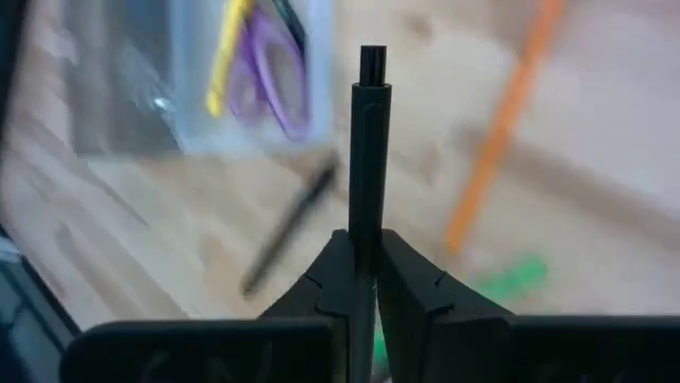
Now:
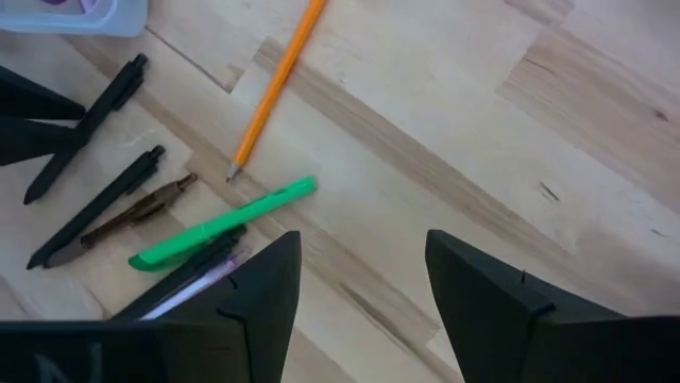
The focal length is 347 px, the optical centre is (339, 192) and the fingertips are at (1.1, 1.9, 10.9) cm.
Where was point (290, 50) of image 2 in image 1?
[494, 128]
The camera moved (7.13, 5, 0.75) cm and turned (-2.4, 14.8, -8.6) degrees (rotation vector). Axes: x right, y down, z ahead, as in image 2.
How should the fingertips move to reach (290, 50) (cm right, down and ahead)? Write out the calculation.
In image 1: (494, 128)
Lens distortion: small
Corrected for the turn = (494, 128) rotated by (2.4, -14.8, 8.6) degrees = (405, 134)
Parallax in x = 405 - 290 = 115 px
Pixels from centre = 405 - 339 = 66 px
Depth = (focal length * move right - pixels from centre * move ahead) / parallax = (347 * 7.13 - 66 * 0.75) / 115 = (2474.11 - 49.5) / 115 = 2424.61 / 115 = 21.1 cm
Right of the camera = (x - centre x) * depth / focal length = (290 - 339) * 21.1 / 347 = -3.0 cm
Down from the camera = (y - centre y) * depth / focal length = (50 - 192) * 21.1 / 347 = -8.6 cm
From the fingertips = (right, down, depth) - fingertips = (-3.0, -8.6, 21.1) - (1.1, 1.9, 10.9) = (-4.1, -10.5, 10.2) cm
Between the fingers? no
